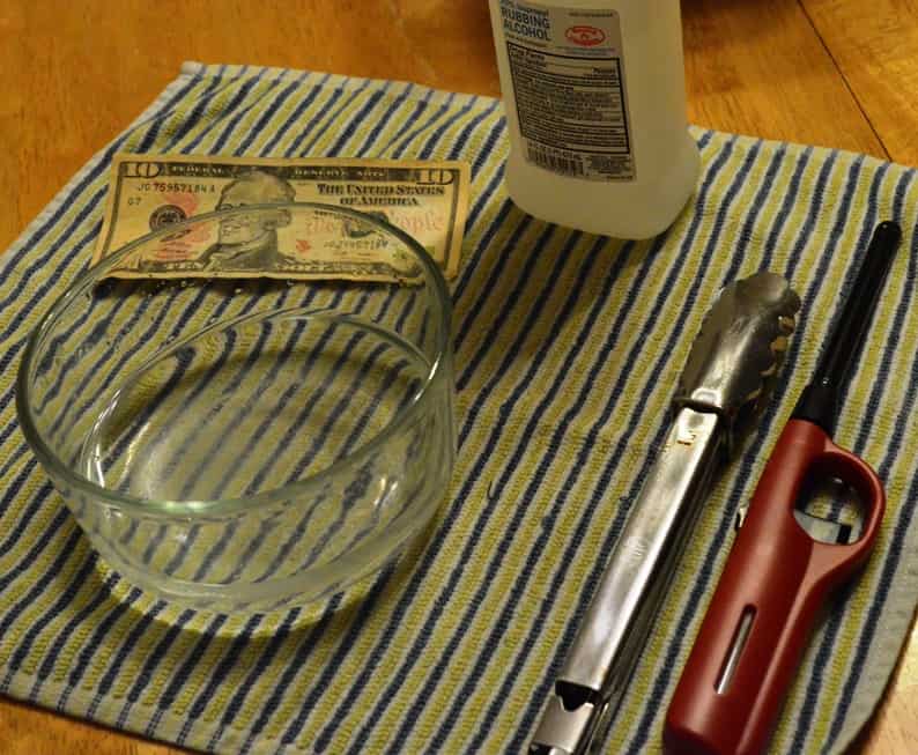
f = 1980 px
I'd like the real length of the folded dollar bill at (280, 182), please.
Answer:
I'd say 6 in.
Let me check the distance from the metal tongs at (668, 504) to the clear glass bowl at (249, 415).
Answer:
Estimated: 7 in.
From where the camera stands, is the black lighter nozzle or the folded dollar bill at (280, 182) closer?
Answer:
Closer: the black lighter nozzle
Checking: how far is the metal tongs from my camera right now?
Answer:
It's about 27 in away.
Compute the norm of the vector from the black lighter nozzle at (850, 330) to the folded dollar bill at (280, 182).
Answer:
I'd say 11 in.
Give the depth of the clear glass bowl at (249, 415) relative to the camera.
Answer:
Close to 31 in.
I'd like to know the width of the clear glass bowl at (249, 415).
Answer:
Around 7 in, I'd say.
